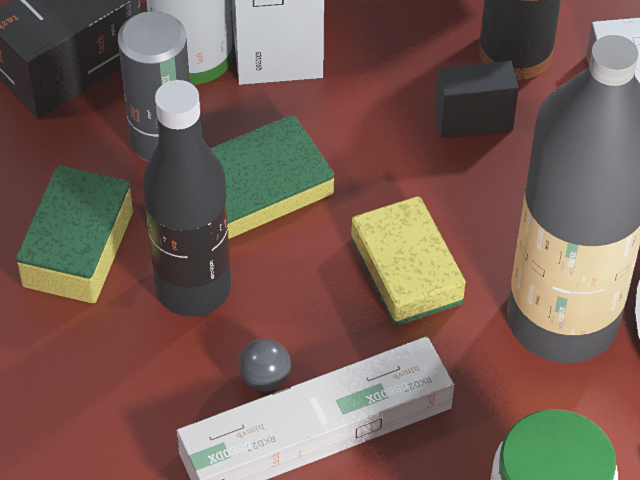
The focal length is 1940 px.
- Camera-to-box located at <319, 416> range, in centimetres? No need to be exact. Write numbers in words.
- one hundred forty-one centimetres
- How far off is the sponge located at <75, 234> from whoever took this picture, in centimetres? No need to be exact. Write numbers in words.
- one hundred fifty centimetres
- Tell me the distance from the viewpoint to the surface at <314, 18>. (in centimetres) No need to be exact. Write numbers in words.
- one hundred fifty-eight centimetres
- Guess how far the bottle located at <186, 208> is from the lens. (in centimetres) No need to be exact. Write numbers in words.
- one hundred thirty-nine centimetres
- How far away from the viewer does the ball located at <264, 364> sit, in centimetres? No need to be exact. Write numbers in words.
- one hundred forty-four centimetres
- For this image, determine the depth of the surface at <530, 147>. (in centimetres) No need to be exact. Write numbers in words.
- one hundred sixty-one centimetres
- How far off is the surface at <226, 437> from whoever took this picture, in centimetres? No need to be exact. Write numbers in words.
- one hundred forty centimetres
